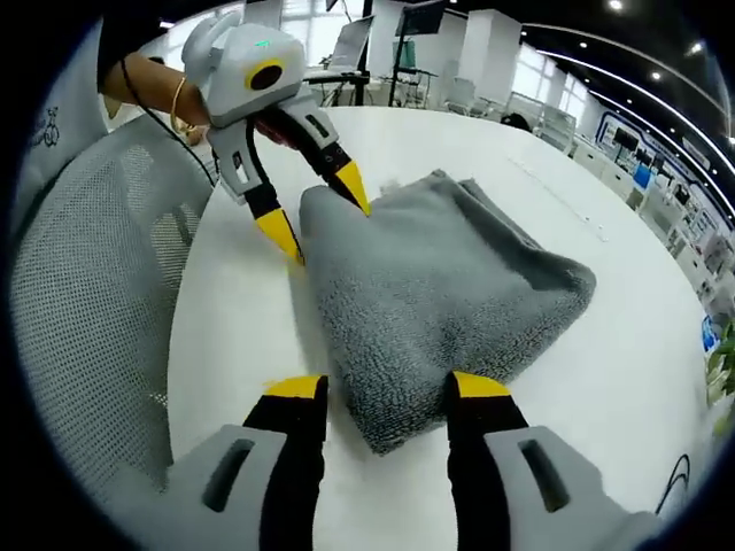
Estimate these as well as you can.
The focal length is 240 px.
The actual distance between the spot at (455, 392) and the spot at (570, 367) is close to 14 centimeters.
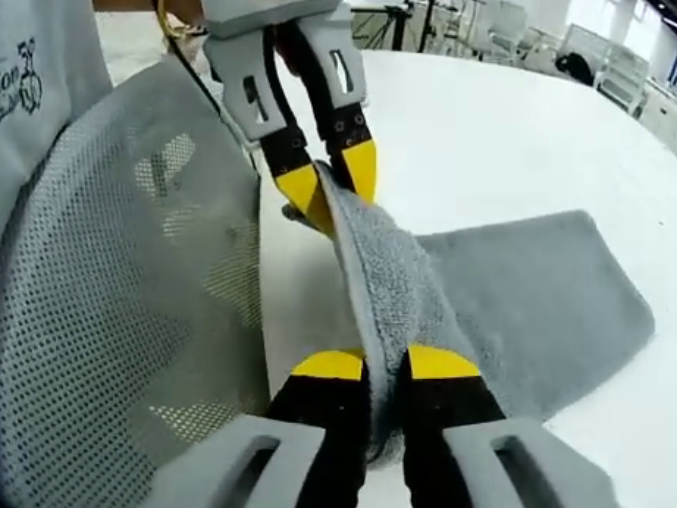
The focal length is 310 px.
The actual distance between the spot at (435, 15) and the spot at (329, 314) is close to 249 centimeters.
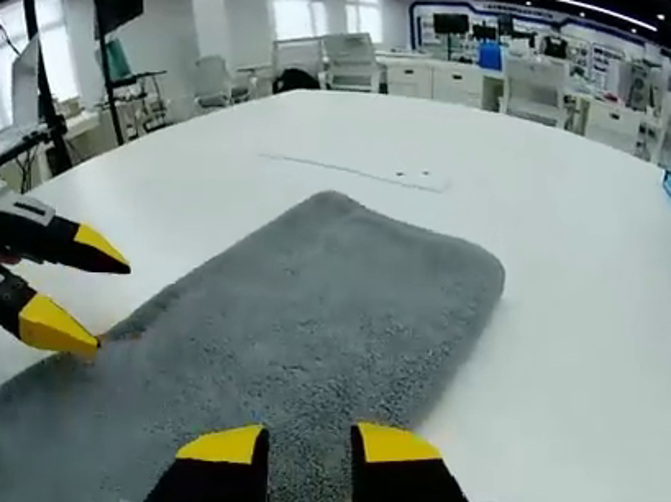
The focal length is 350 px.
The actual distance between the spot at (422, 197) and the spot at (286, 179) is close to 17 centimeters.
